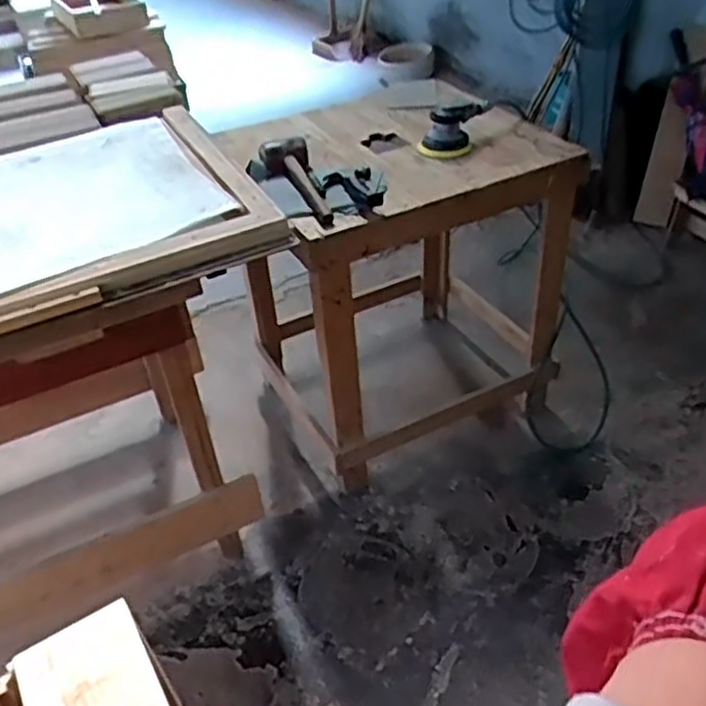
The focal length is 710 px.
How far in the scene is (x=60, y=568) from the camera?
1.390 meters

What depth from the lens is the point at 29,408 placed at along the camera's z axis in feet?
6.166

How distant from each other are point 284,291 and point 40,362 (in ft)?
4.276

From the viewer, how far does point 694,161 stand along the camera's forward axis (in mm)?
2447

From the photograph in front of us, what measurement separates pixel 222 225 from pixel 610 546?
1097 millimetres

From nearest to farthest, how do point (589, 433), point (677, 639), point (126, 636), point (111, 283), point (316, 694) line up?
point (677, 639)
point (126, 636)
point (111, 283)
point (316, 694)
point (589, 433)

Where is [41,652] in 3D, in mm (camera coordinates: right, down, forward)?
(-258, 249, 590)

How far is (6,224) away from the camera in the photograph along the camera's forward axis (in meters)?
1.258

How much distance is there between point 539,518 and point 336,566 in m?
0.484

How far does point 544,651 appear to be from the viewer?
1414 mm

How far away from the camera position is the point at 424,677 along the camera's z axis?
1.403m

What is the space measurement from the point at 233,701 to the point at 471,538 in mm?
616

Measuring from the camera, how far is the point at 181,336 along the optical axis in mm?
1228

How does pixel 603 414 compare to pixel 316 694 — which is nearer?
pixel 316 694

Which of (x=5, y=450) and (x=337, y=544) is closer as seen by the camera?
(x=337, y=544)

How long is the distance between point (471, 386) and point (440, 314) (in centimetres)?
28.2

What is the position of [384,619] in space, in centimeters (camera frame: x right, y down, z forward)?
(6.6, 56.3, 150.3)

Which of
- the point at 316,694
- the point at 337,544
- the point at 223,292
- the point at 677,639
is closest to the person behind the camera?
the point at 677,639

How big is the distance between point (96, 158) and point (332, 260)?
0.531 meters

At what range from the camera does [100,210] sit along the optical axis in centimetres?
129.0

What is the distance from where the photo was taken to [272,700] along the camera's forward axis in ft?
4.548

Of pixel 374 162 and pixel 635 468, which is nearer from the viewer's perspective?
pixel 374 162

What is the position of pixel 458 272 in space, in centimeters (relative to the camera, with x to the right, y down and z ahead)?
(33.5, -25.5, 225.6)
